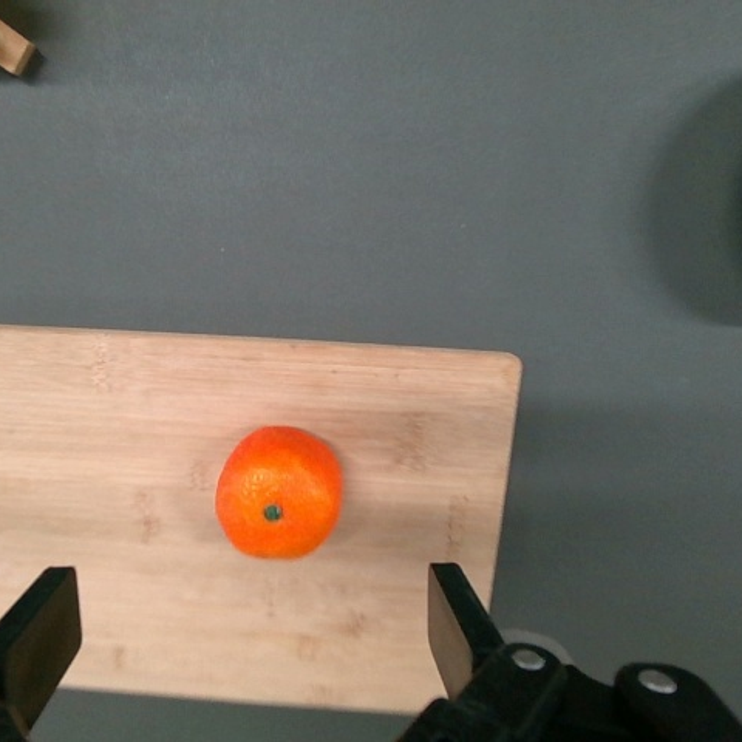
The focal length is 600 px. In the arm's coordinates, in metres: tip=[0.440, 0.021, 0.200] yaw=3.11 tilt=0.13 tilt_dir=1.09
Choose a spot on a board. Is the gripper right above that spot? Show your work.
Board: pixel (98, 436)
Going straight down, the gripper lands at: (294, 418)
Offset right in the picture ≈ -0.118 m
Offset up in the picture ≈ -0.011 m
Picture right, in the arm's axes = (cos(yaw), sin(yaw)) = (cos(3.11), sin(3.11)) = (-1.000, 0.032)
Picture up, in the arm's axes = (-sin(yaw), cos(yaw)) = (-0.032, -1.000)
Move = offset right × picture right + offset up × picture up = -0.118 × (-1.000, 0.032) + (-0.011) × (-0.032, -1.000) = (0.118, 0.007) m
Goal = tip + move = (0.440, 0.021) + (0.118, 0.007) = (0.558, 0.028) m
Length of the move = √(0.118² + 0.007²) = 0.118 m
Lined up (within 0.02 m)? 0.118 ≥ 0.02, so no
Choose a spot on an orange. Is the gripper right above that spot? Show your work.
Orange: pixel (280, 483)
Going straight down, the gripper lands at: (294, 418)
Offset right in the picture ≈ -0.003 m
Offset up in the picture ≈ -0.018 m
Picture right, in the arm's axes = (cos(yaw), sin(yaw)) = (cos(3.11), sin(3.11)) = (-1.000, 0.032)
Picture up, in the arm's axes = (-sin(yaw), cos(yaw)) = (-0.032, -1.000)
Move = offset right × picture right + offset up × picture up = -0.003 × (-1.000, 0.032) + (-0.018) × (-0.032, -1.000) = (0.004, 0.018) m
Goal = tip + move = (0.440, 0.021) + (0.004, 0.018) = (0.444, 0.039) m
Length of the move = √(0.004² + 0.018²) = 0.018 m
Lined up (within 0.02 m)? 0.018 < 0.02, so yes
